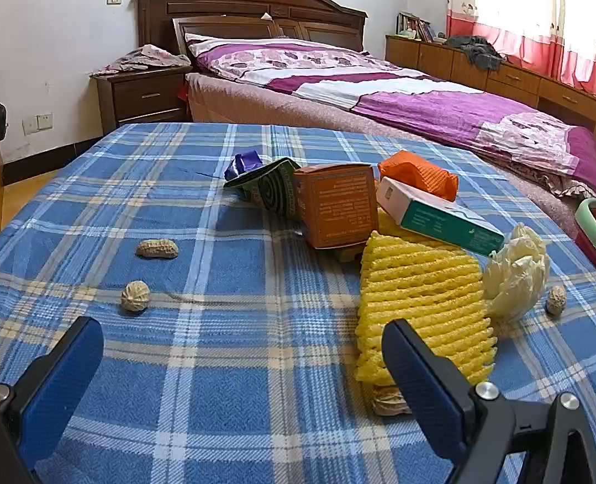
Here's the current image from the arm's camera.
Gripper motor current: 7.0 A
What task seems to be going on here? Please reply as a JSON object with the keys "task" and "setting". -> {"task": "picking up or sorting small items scattered on a table", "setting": "bedroom"}
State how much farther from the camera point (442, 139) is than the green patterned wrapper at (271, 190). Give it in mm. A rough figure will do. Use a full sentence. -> Along the optical axis, point (442, 139) is offset behind the green patterned wrapper at (271, 190) by 590 mm.
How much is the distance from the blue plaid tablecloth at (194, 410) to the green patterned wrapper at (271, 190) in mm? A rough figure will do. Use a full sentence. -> The real-world distance between the blue plaid tablecloth at (194, 410) and the green patterned wrapper at (271, 190) is approximately 177 mm.
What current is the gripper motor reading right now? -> 7.0 A
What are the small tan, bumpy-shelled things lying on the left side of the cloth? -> Peanuts in their shells
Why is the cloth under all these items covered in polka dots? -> It isn't; it has a plaid pattern.
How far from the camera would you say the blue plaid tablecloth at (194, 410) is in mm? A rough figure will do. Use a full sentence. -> The camera sees the blue plaid tablecloth at (194, 410) at a depth of 130 mm.
